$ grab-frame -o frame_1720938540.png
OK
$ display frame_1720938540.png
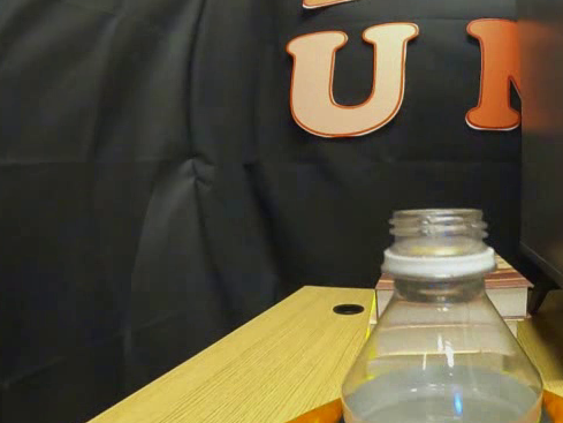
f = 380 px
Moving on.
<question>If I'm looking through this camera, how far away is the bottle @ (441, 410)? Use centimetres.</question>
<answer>7.9cm, roughly.</answer>
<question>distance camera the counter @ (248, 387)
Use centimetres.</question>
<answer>The depth is 38.5cm.</answer>
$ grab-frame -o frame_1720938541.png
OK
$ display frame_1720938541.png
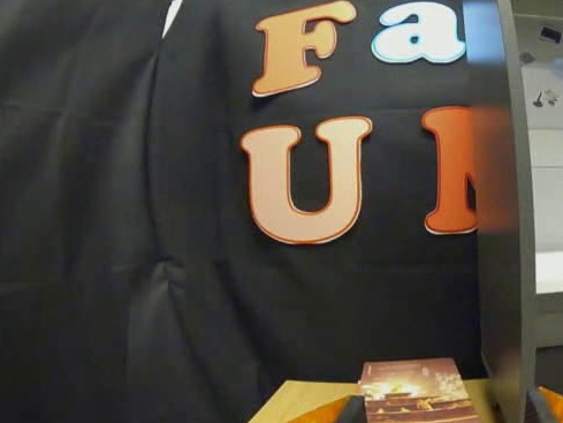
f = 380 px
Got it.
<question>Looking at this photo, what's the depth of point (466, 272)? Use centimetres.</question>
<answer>I'd say 66.4cm.</answer>
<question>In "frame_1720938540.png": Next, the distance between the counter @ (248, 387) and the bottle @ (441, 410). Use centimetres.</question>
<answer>My estimate is 35.8cm.</answer>
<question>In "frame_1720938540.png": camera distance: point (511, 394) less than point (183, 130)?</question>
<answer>yes</answer>
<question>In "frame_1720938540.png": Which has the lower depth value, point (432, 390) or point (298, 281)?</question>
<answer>The nearer one is point (432, 390).</answer>
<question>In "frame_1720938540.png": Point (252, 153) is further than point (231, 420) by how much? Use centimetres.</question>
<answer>by 61.3cm</answer>
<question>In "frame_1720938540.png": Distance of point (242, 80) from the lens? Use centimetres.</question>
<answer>The depth is 91.2cm.</answer>
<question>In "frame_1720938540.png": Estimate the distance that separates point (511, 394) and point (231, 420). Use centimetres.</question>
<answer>About 32.3cm apart.</answer>
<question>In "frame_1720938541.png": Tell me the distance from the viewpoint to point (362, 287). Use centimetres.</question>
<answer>I'd estimate 76.8cm.</answer>
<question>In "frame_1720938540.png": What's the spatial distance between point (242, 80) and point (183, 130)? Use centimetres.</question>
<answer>I'd say 20.7cm.</answer>
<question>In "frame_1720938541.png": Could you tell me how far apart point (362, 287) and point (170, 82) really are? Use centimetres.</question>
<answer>~78.2cm</answer>
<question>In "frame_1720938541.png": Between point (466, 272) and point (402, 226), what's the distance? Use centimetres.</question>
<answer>The distance is about 17.4cm.</answer>
